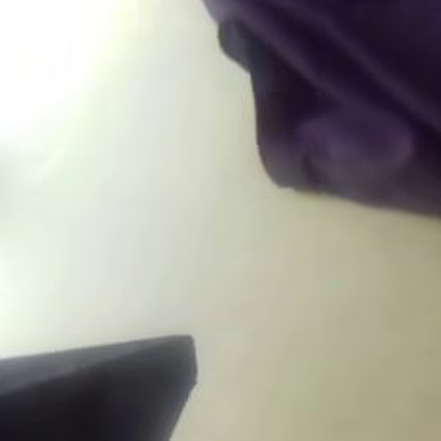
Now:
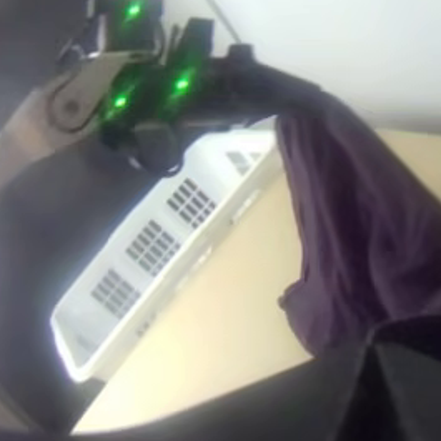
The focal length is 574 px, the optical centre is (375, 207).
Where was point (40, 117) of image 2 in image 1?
out of view
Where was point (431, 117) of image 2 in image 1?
out of view
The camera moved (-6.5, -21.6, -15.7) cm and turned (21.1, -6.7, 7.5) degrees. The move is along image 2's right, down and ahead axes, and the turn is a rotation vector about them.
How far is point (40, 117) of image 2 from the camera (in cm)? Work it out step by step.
In image 1: out of view, so can't triangulate
Depth by eye ≈ 45.0 cm
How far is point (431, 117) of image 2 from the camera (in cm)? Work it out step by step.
In image 1: out of view, so can't triangulate
Depth by eye ≈ 101.7 cm
